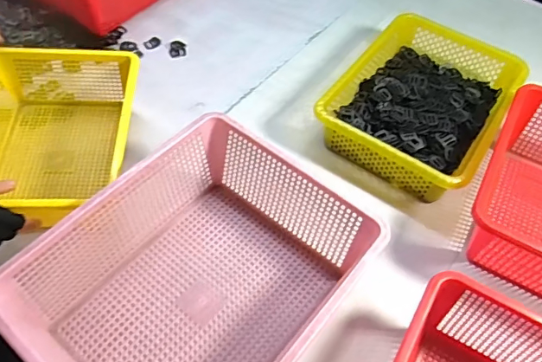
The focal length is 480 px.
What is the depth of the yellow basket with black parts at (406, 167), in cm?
83.1
